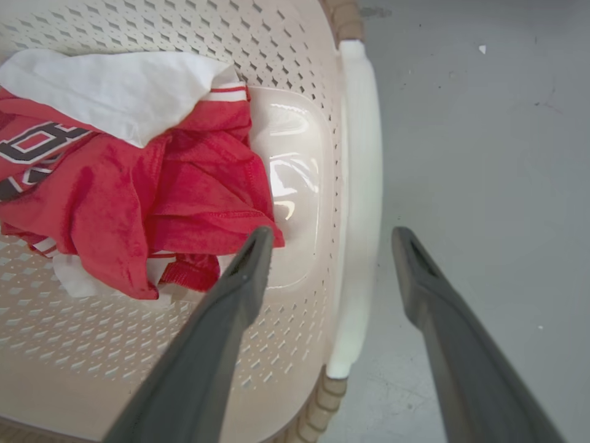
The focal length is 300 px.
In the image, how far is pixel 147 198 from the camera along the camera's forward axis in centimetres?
23.8

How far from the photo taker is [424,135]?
259 mm

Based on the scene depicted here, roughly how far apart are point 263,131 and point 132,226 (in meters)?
0.135

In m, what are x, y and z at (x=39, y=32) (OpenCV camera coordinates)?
(-0.182, -0.135, 0.224)

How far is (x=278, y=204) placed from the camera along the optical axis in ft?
0.943

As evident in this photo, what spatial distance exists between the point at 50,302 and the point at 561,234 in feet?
1.454

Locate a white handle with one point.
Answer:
[361,154]

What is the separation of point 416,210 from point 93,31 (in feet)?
0.936

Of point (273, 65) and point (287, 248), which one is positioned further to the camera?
point (287, 248)

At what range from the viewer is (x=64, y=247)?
0.827 ft

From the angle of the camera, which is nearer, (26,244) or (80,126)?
(80,126)

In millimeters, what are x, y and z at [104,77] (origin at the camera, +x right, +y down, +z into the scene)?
(-142, -108, 236)

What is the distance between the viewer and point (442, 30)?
0.246 meters

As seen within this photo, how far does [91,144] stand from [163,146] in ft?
0.171

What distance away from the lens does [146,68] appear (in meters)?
0.240

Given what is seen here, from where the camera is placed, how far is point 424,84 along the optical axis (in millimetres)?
254

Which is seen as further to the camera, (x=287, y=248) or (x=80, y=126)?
(x=287, y=248)

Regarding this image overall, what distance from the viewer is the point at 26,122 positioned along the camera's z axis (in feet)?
0.763
